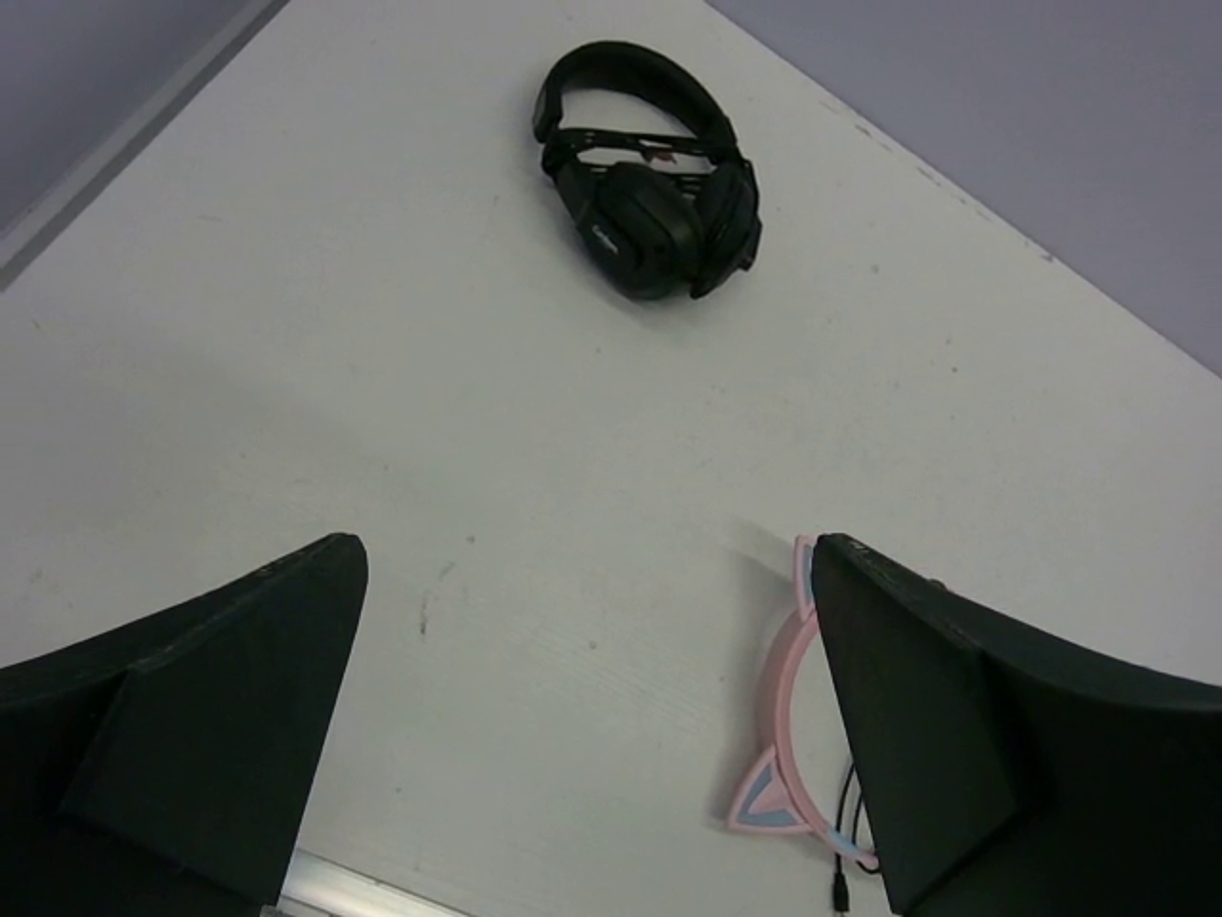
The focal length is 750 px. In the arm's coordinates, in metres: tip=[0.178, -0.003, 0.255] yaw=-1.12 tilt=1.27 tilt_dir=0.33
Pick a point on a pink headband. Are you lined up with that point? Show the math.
Pink headband: pixel (774, 803)
Where the gripper would land if lowered vertically: (421, 672)
Gap right in the picture ≈ 0.199 m
Gap up in the picture ≈ -0.068 m
Picture right, in the arm's axes = (cos(yaw), sin(yaw)) = (cos(-1.12), sin(-1.12)) = (0.436, -0.900)
Picture up, in the arm's axes = (-sin(yaw), cos(yaw)) = (0.900, 0.436)
Move = gap right × picture right + gap up × picture up = 0.199 × (0.436, -0.900) + (-0.068) × (0.900, 0.436) = (0.026, -0.209) m
Goal = tip + move = (0.178, -0.003) + (0.026, -0.209) = (0.204, -0.212) m
Length of the move = √(0.026² + (-0.209)²) = 0.211 m
Lined up (within 0.02 m)? 0.211 ≥ 0.02, so no
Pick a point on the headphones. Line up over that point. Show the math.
Headphones: pixel (659, 230)
Where the gripper would land if lowered vertically: (421, 672)
Gap right in the picture ≈ 0.112 m
Gap up in the picture ≈ 0.260 m
Picture right, in the arm's axes = (cos(yaw), sin(yaw)) = (cos(-1.12), sin(-1.12)) = (0.436, -0.900)
Picture up, in the arm's axes = (-sin(yaw), cos(yaw)) = (0.900, 0.436)
Move = gap right × picture right + gap up × picture up = 0.112 × (0.436, -0.900) + 0.260 × (0.900, 0.436) = (0.283, 0.013) m
Goal = tip + move = (0.178, -0.003) + (0.283, 0.013) = (0.461, 0.010) m
Length of the move = √(0.283² + 0.013²) = 0.283 m
Lined up already (within 0.02 m)? 0.283 ≥ 0.02, so no
